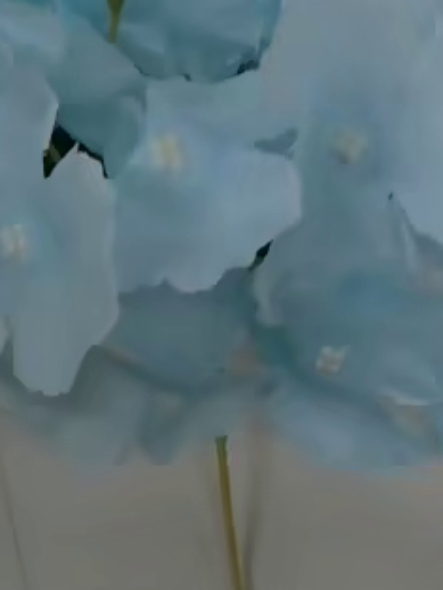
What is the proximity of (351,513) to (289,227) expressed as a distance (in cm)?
14.3

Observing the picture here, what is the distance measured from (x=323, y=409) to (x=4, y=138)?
0.071 m

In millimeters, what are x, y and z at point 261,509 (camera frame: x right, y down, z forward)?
(13, 68, 241)

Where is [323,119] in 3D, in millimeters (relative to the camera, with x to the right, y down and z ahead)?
(16, -27, 113)

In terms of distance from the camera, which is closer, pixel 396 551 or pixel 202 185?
pixel 202 185

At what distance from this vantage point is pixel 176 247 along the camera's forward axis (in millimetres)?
111

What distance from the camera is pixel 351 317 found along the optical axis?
122mm

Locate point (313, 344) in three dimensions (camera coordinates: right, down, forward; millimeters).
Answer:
(16, 8, 125)

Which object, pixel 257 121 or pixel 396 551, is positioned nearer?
pixel 257 121

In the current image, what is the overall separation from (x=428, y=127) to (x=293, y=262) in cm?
3.2

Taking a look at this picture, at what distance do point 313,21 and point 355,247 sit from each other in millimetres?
36

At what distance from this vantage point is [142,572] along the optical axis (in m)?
0.267

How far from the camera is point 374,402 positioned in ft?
0.422

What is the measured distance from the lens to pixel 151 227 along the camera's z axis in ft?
0.365

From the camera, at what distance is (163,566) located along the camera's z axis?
0.263 m

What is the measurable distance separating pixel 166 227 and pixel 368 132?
0.117 ft

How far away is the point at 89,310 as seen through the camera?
11.0cm

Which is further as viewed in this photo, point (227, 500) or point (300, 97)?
point (227, 500)

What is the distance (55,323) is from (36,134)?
0.030m

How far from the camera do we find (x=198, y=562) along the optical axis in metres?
0.257

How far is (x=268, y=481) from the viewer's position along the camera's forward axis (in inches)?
9.32
